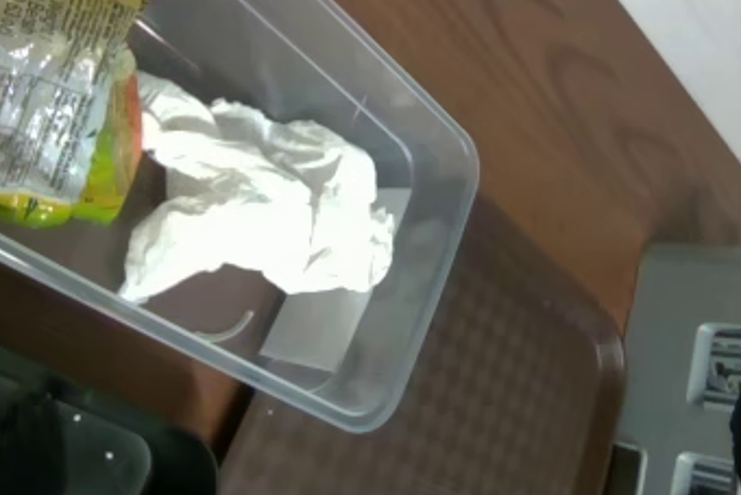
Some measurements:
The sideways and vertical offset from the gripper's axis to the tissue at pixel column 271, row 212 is 5 cm left and 7 cm down.
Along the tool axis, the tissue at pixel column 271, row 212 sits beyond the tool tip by 18 cm.
